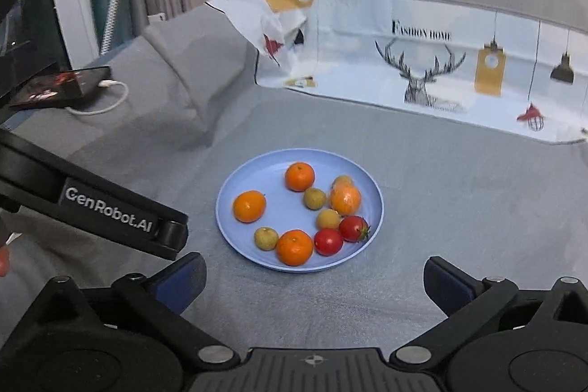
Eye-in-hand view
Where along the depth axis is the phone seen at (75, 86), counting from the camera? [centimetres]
30.7 cm

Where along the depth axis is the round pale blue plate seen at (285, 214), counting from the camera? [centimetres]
38.4 cm

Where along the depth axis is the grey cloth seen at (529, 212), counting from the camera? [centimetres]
38.2 cm

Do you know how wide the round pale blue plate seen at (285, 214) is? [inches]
7.3 in

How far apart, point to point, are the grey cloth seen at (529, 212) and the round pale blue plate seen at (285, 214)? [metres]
0.319 m

